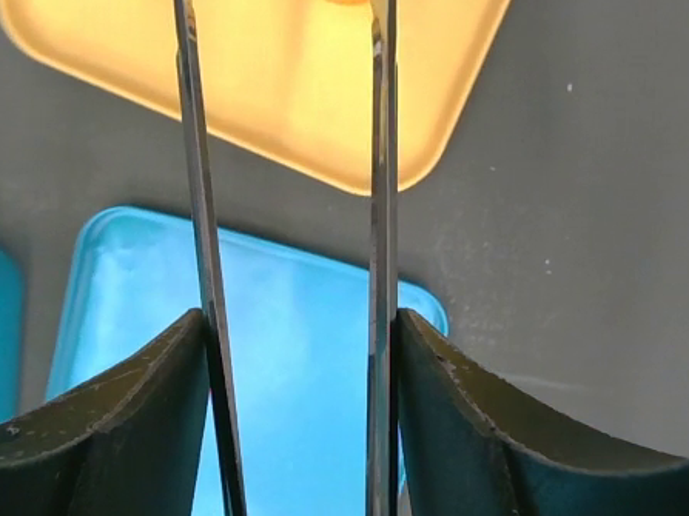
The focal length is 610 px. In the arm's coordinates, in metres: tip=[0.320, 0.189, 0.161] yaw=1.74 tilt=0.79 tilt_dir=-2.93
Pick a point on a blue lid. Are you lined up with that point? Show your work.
Blue lid: pixel (298, 304)
Going straight down, the gripper lands at: (318, 256)
Offset right in the image ≈ -0.009 m
Offset up in the image ≈ -0.025 m
Image right, in the arm's axes = (cos(yaw), sin(yaw)) = (cos(1.74), sin(1.74)) = (-0.168, 0.986)
Image up, in the arm's axes = (-sin(yaw), cos(yaw)) = (-0.986, -0.168)
Move = offset right × image right + offset up × image up = -0.009 × (-0.168, 0.986) + (-0.025) × (-0.986, -0.168) = (0.026, -0.005) m
Target = tip + move = (0.320, 0.189) + (0.026, -0.005) = (0.346, 0.184) m
Distance to move = √(0.026² + (-0.005)²) = 0.026 m
Lined up (within 0.02 m)? 0.026 ≥ 0.02, so no
